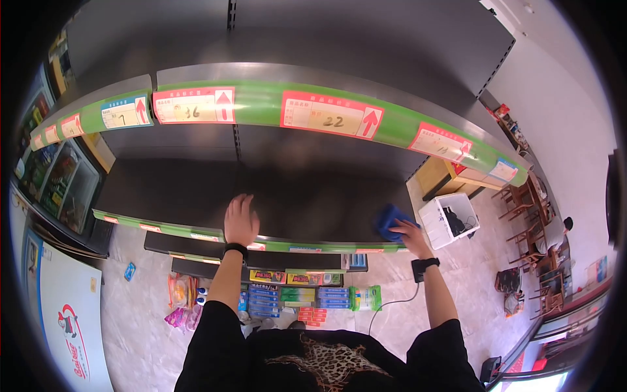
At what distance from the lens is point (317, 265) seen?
904mm

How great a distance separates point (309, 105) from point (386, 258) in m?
1.617

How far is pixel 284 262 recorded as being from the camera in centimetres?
87.7

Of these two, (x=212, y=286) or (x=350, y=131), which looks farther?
(x=212, y=286)

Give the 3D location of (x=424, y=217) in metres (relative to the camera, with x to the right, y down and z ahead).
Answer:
(1.013, 0.170, 1.696)

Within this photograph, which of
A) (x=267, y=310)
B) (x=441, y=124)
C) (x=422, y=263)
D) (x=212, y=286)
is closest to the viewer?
(x=441, y=124)

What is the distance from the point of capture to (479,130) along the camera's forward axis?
0.175 meters

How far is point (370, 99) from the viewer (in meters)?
0.156

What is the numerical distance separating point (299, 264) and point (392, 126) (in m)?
0.817

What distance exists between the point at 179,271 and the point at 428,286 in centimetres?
141.0

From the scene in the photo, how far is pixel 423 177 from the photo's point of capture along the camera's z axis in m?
1.895

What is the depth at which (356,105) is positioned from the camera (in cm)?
16.0

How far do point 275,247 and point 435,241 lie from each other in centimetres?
162.7

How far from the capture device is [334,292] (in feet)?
3.902

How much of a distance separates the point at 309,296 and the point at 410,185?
142.9cm

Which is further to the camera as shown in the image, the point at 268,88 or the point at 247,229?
the point at 247,229

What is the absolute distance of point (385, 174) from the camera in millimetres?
694

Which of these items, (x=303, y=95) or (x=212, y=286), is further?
(x=212, y=286)

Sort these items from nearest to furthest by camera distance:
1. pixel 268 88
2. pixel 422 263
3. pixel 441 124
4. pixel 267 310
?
1. pixel 268 88
2. pixel 441 124
3. pixel 422 263
4. pixel 267 310

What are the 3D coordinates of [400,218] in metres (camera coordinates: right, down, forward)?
(0.263, 0.058, 0.595)

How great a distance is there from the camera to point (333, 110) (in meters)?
0.162

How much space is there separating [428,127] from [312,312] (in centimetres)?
128.3

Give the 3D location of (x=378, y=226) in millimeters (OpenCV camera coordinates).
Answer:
(179, 78, 567)
